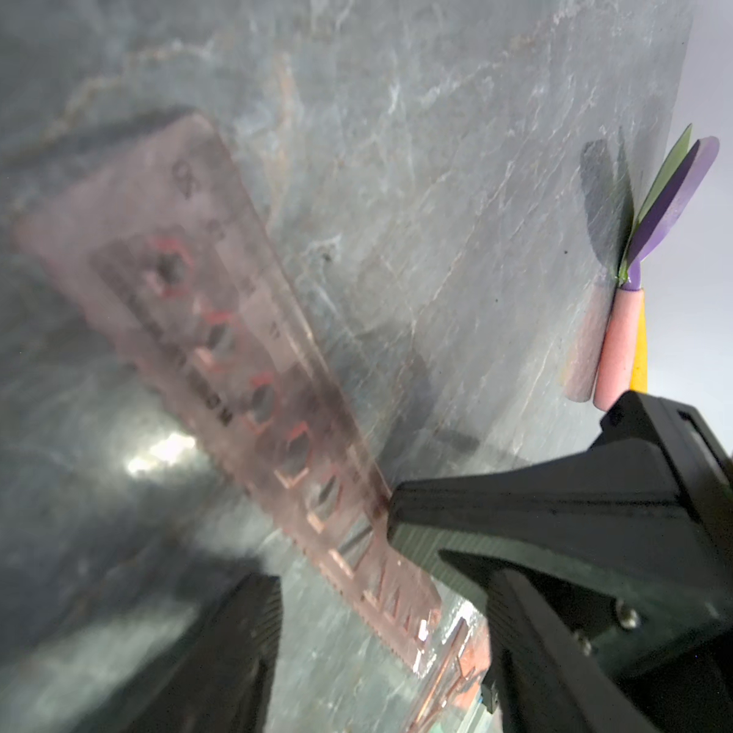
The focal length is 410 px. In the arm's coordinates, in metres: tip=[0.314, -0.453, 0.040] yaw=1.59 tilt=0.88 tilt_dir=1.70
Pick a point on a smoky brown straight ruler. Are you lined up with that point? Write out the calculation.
Smoky brown straight ruler: at (153, 248)
Spot straight below the gripper: (313, 547)
Gap right in the image ~ -0.027 m
Gap up in the image ~ 0.075 m
Image right, in the arm's axes = (cos(yaw), sin(yaw)) = (cos(1.59), sin(1.59)) = (-0.019, 1.000)
Image up, in the arm's axes = (-sin(yaw), cos(yaw)) = (-1.000, -0.019)
Move = gap right * image right + gap up * image up = -0.027 * (-0.019, 1.000) + 0.075 * (-1.000, -0.019) = (-0.074, -0.028) m
Goal = tip + move = (0.314, -0.453) + (-0.074, -0.028) = (0.240, -0.481) m
Length of the move = sqrt((-0.074)**2 + (-0.028)**2) = 0.079 m
Lined up (within 0.02 m)? 0.079 >= 0.02, so no
